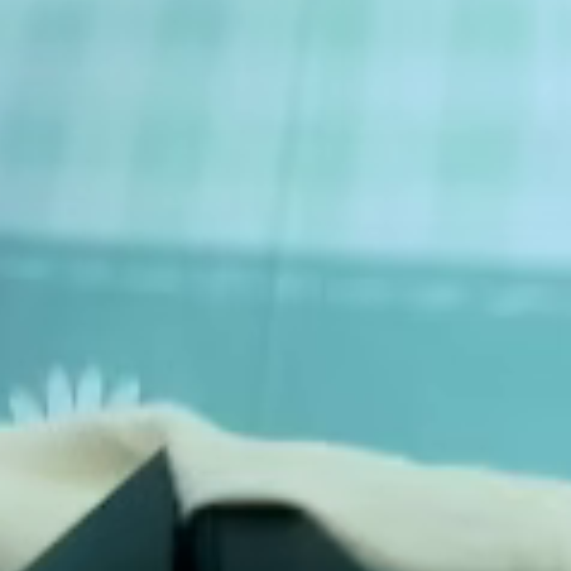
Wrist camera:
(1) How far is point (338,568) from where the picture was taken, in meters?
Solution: That's 0.144 metres.
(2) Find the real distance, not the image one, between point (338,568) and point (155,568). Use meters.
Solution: About 0.024 metres apart.
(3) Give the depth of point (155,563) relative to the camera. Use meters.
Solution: Close to 0.147 metres.
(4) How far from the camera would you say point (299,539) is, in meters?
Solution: About 0.153 metres.
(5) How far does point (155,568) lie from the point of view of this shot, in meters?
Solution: I'd estimate 0.146 metres.
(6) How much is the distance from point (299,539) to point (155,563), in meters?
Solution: About 0.020 metres apart.
